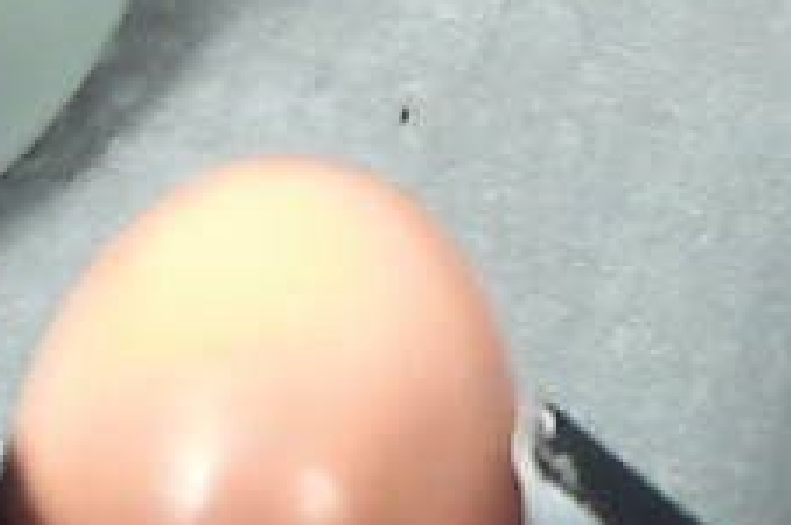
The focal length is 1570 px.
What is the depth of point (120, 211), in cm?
40.0
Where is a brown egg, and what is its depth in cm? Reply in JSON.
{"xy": [257, 512], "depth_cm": 10.9}
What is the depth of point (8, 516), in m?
0.122
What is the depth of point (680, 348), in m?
0.365
